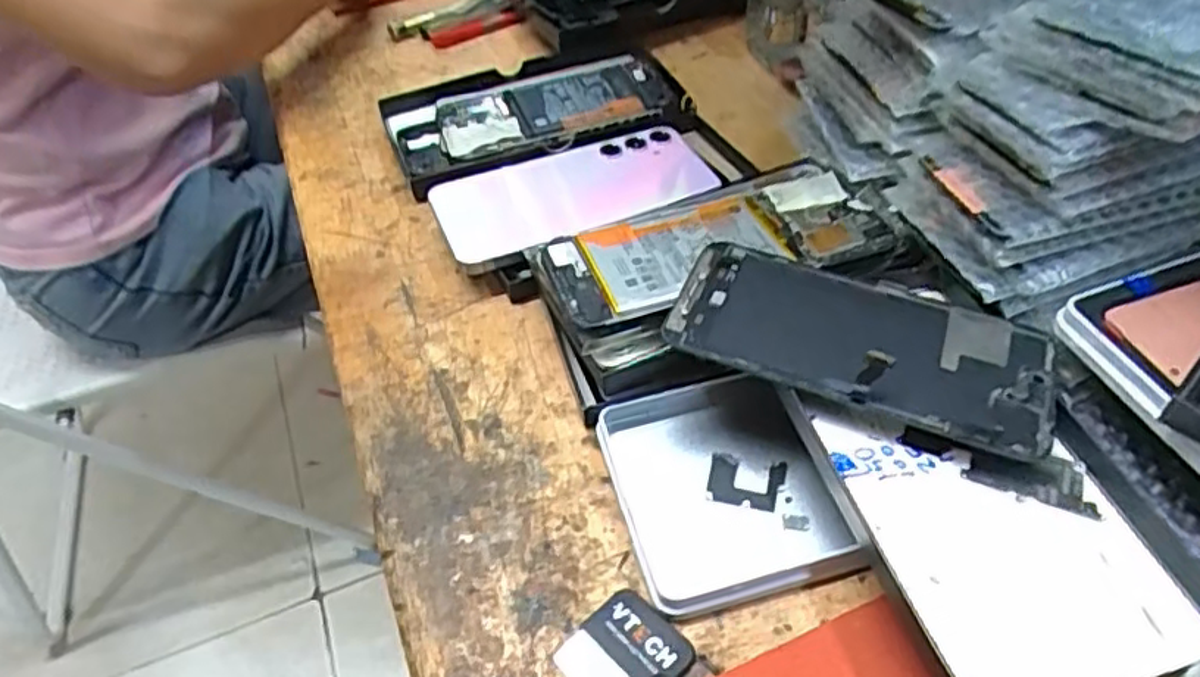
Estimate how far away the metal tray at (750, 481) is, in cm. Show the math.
Opposite edges: (695, 383), (764, 598)
Physical size parallel to the image plane ~ 9.7 cm
Size in pixels = sqrt((764 - 695)**2 + (598 - 383)**2) = 226 px
Focal length ~ 820 px
Distance = focal length * physical size / size in pixels = 820 * 9.7 / 226 = 35.2 cm
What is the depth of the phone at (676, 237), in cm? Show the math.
Opposite edges: (554, 300), (875, 212)
Physical size parallel to the image plane ~ 16.9 cm
Size in pixels = sqrt((875 - 554)**2 + (300 - 212)**2) = 333 px
Distance = focal length * physical size / size in pixels = 820 * 16.9 / 333 = 41.6 cm
